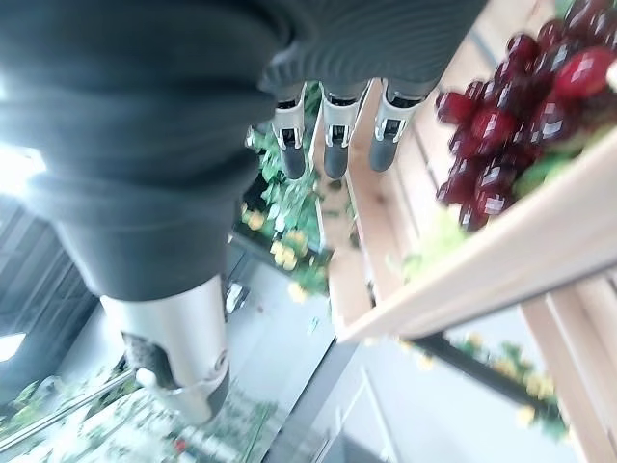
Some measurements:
**what is distance of the spot at (437, 56) to the camera
Give it in inches. Digits only.**
2.9

**Give me the range from the camera to the spot at (133, 65). Give it in inches. Digits only.**
1.7

**Do you think the spot at (550, 47) or the spot at (39, 28) is closer to the camera?**
spot at (39, 28)

**How far do you reckon the spot at (550, 47) is from the spot at (230, 188) in inches? Digits only.**
5.9

